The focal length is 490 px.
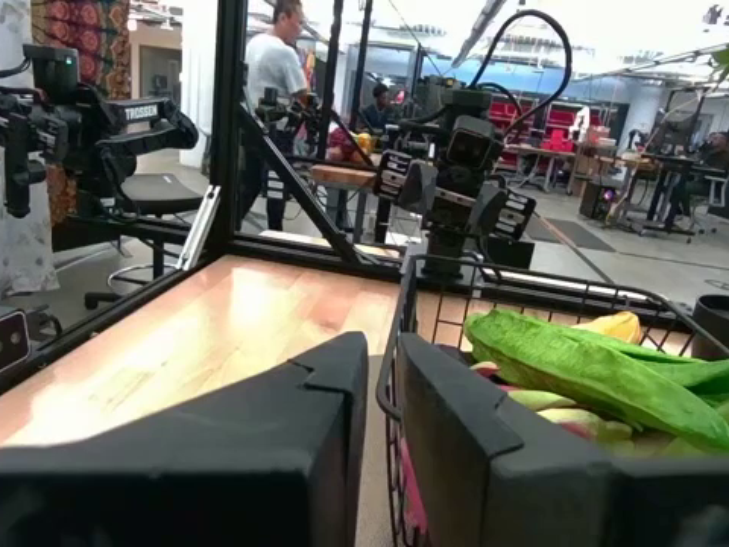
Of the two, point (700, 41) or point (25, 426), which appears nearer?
point (25, 426)

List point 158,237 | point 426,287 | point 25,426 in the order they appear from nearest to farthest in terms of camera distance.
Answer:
point 25,426 → point 426,287 → point 158,237

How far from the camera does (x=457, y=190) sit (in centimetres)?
63.2

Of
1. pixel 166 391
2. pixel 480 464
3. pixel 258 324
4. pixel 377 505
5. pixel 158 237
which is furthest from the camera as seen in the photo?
pixel 158 237

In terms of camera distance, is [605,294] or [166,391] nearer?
[166,391]

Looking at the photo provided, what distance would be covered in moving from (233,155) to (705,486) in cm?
90.1

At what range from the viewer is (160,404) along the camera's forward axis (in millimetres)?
446

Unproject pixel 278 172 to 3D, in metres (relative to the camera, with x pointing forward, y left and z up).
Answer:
(0.864, 0.154, 0.180)

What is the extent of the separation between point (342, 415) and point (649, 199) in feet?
18.173

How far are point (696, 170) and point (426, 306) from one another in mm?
4782

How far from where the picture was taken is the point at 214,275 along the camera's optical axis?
0.783 meters

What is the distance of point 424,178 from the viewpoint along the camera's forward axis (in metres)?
0.593

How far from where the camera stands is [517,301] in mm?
817

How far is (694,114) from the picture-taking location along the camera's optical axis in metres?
4.465

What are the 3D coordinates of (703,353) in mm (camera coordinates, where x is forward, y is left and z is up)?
(547, -374, -88)

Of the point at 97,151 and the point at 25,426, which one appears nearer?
the point at 25,426

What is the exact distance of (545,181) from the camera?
203.49 inches

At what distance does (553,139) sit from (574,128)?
0.214 meters

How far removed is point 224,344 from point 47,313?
0.616 ft

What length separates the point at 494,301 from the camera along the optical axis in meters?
0.819

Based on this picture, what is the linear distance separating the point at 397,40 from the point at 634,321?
4213mm

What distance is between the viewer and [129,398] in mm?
447

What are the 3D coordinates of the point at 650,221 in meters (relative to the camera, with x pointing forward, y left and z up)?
(4.609, -2.658, 0.488)
